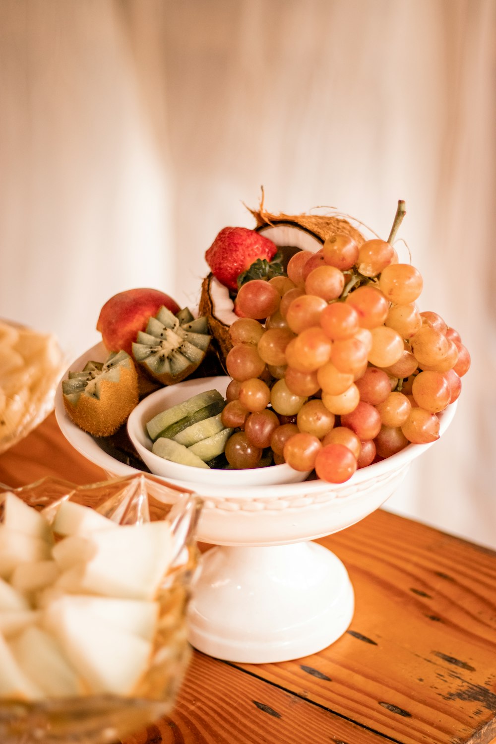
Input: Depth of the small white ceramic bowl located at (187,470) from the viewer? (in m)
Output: 0.568
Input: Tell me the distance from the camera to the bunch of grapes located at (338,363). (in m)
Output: 0.542
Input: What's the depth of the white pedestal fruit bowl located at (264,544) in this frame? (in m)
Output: 0.589
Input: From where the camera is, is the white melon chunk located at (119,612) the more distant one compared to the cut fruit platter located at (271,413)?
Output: no
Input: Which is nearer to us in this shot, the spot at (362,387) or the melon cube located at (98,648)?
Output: melon cube located at (98,648)
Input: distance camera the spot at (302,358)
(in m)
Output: 0.547
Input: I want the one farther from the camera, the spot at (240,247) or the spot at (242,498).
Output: spot at (240,247)
